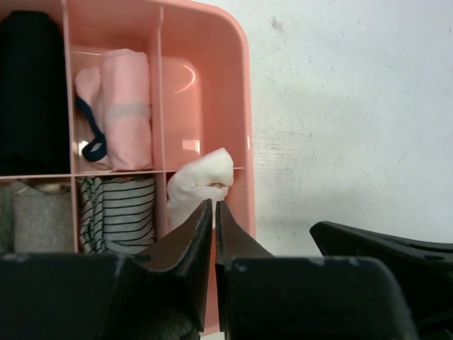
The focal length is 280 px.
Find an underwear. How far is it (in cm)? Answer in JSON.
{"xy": [202, 178], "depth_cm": 19.2}
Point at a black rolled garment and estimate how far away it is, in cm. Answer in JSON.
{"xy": [32, 92], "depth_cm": 17.4}
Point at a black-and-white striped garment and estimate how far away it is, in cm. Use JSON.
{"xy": [117, 215], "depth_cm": 19.8}
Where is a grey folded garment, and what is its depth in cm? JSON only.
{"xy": [35, 219], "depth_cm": 18.8}
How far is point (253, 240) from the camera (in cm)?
9.0
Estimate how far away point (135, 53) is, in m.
0.218
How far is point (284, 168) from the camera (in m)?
0.329
